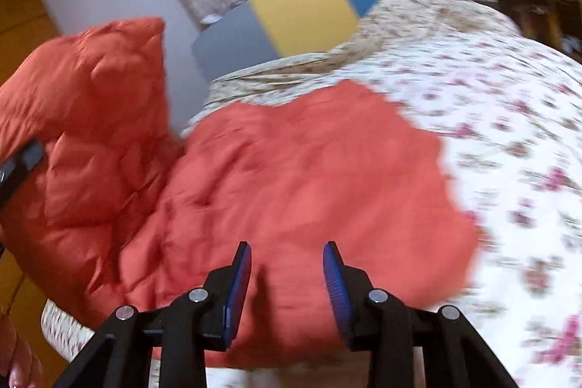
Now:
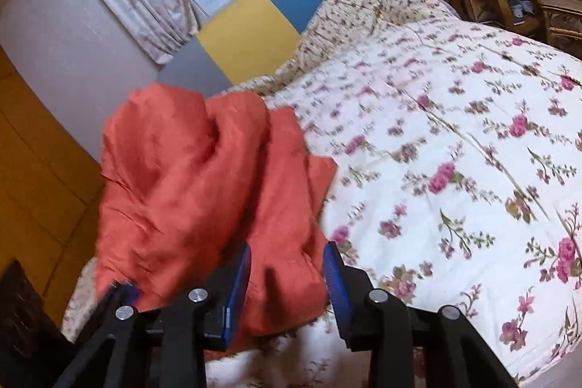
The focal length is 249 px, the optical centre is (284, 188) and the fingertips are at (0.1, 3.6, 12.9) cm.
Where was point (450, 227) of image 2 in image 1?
[569, 226]
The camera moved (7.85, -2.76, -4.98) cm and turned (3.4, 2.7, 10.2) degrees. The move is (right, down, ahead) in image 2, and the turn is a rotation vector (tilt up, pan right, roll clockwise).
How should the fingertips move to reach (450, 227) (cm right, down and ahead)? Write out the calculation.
Same point in image 1: (569, 226)
Lens distortion: too large to triangulate
Depth ≈ 13.7 cm
Right of the camera ≈ 11.1 cm
Down from the camera ≈ 2.7 cm
From the fingertips = (right, down, depth) - fingertips = (11.1, 2.7, 13.7) - (0.1, 3.6, 12.9) = (11.0, -0.9, 0.8) cm
Would the fingertips close on that exact spot? no
